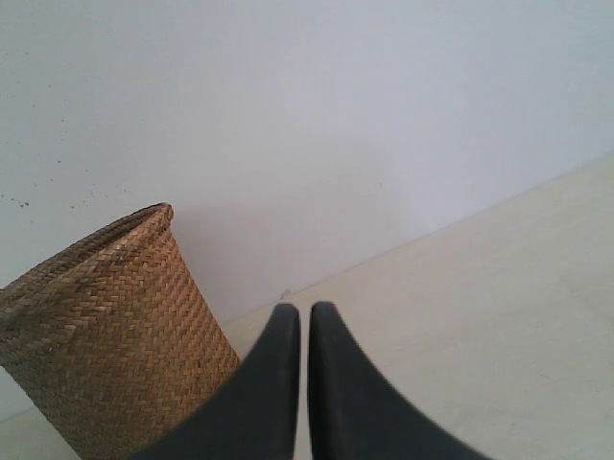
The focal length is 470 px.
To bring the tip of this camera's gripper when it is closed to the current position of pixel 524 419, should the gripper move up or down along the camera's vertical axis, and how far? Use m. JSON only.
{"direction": "down", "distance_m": 0.119}

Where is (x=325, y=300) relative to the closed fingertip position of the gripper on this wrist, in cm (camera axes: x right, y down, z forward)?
(2.9, 9.6, 54.7)

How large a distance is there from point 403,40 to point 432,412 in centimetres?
42.9

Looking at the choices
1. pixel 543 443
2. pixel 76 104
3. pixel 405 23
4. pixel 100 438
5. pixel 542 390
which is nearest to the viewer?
pixel 543 443

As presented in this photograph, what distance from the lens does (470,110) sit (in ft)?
2.027

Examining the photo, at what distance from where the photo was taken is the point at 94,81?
65.4 centimetres

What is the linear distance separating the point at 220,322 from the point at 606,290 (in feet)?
1.831

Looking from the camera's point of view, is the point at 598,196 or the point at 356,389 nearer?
the point at 356,389

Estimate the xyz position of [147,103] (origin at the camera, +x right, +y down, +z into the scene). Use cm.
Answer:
(-21.8, -14.8, 65.7)

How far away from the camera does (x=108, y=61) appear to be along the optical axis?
64.1cm

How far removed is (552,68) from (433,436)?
0.633 meters

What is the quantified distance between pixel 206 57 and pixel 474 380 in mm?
493

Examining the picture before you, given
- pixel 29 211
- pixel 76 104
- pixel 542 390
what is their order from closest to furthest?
pixel 542 390 → pixel 76 104 → pixel 29 211

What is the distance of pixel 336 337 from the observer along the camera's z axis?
9.6cm

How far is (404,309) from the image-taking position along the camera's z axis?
54.7 centimetres

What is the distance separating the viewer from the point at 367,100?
62.5cm

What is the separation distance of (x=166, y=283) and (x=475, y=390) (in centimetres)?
33.2

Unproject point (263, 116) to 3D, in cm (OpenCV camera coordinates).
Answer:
(-5.7, -12.8, 64.8)

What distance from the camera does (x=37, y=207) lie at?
736 millimetres

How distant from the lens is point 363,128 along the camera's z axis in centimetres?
64.0

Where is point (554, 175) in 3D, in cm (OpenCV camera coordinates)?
(33.3, -4.6, 63.8)

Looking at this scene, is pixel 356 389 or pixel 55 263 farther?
pixel 55 263

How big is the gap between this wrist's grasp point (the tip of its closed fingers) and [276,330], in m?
0.023

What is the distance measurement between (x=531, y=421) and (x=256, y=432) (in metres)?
0.344

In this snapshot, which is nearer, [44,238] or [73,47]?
[73,47]

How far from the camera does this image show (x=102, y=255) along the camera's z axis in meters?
0.462

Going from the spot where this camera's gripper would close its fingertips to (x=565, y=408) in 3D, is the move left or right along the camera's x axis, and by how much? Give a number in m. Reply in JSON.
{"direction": "right", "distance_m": 0.183}
